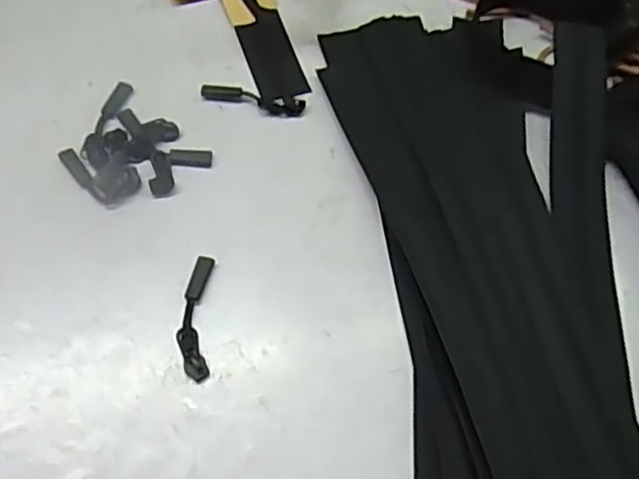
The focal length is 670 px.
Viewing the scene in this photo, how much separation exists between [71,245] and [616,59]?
1.081ft

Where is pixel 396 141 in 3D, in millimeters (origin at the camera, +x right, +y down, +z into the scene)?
(42, -55, 378)

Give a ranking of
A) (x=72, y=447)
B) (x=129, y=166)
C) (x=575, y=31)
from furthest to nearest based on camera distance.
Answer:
(x=575, y=31) > (x=129, y=166) > (x=72, y=447)

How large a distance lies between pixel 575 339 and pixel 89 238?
10.01 inches

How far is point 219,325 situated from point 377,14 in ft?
0.732

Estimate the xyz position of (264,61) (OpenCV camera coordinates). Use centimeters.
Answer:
(-3.4, -10.8, 40.4)

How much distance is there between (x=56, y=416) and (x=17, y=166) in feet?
0.460

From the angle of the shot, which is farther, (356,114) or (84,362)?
(356,114)

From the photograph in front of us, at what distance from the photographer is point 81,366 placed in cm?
31.4

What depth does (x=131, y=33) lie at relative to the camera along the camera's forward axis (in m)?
0.400

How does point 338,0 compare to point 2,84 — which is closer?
point 2,84

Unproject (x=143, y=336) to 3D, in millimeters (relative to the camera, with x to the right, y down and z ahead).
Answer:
(-87, 48, 322)

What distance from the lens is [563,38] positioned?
39.8 centimetres

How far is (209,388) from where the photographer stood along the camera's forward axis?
1.044ft

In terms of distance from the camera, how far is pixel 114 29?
0.400 meters

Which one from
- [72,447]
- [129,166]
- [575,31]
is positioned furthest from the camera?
[575,31]

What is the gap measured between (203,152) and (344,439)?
17.0cm

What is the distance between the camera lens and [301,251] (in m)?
0.358

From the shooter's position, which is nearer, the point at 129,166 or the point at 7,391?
the point at 7,391

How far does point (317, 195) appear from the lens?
1.225ft

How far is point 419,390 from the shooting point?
0.329 metres

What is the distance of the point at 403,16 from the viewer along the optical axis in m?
0.427

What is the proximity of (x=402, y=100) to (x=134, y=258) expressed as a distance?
0.178 metres
